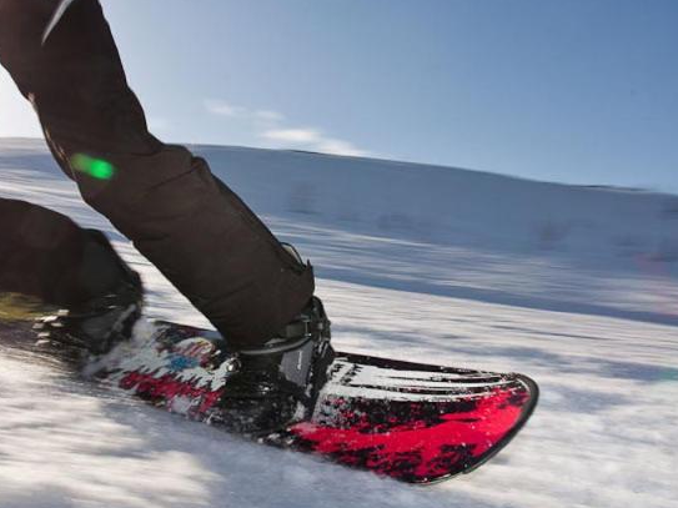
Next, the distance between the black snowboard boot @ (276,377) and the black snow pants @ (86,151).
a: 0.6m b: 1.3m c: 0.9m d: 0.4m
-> a
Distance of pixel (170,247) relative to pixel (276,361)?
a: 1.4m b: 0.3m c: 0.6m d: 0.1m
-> b
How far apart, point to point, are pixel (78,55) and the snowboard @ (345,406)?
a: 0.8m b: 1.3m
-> a
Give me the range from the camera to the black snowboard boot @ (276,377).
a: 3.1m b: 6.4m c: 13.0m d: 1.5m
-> d
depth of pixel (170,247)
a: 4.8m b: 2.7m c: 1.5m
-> c
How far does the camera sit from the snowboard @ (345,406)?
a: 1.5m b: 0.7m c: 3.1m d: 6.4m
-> a
